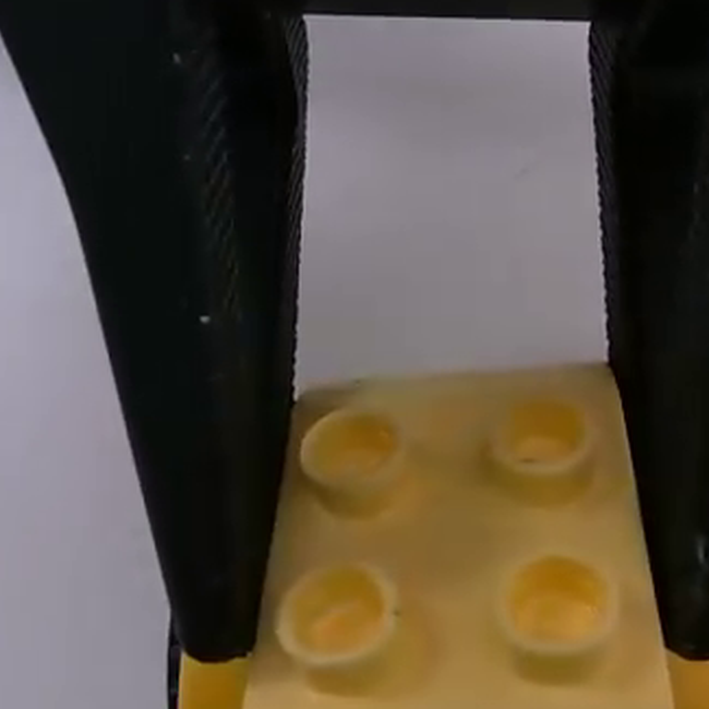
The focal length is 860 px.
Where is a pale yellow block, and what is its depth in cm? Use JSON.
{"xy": [472, 476], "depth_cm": 7.6}
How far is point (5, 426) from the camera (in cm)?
13.3
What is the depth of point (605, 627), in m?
0.065
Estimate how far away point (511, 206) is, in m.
0.185
